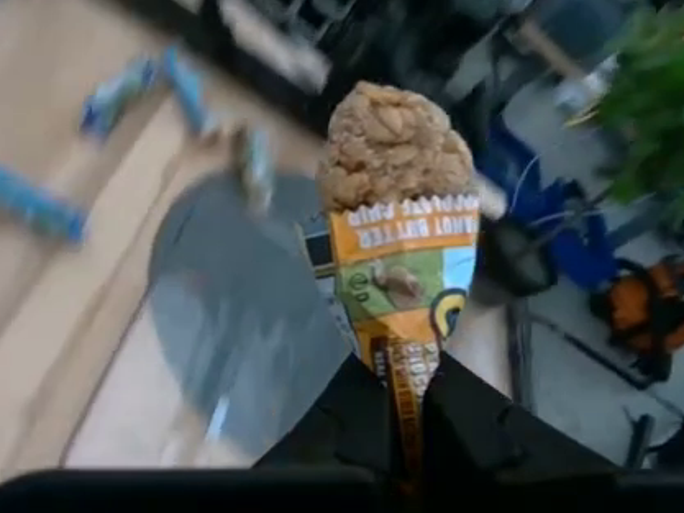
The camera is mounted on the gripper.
Quick one: depth of the surface at 84,27? Answer in mm.
Answer:
582 mm.
Calculate the distance from the surface at 660,308 to the orange-tan peanut-butter bar near 394,235. Answer in mm.
Answer:
3072 mm.
Compute the depth of the orange-tan peanut-butter bar near 394,235 in camera coordinates. Answer in mm.
Answer:
88 mm.
